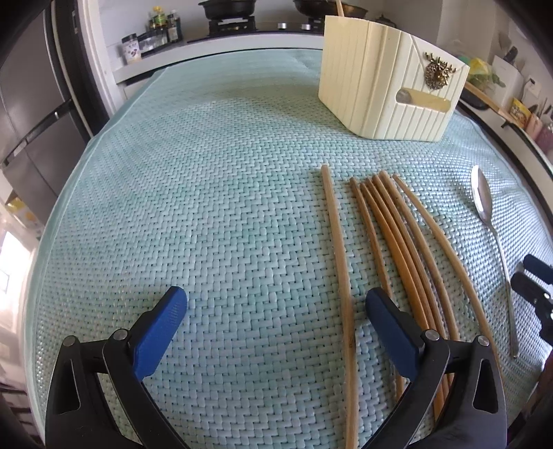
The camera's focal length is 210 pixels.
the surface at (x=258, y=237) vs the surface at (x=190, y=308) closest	surface at (x=190, y=308)
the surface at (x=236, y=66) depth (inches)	14.6
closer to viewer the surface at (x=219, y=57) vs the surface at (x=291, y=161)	surface at (x=291, y=161)
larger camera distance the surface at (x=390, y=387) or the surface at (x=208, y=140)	surface at (x=208, y=140)
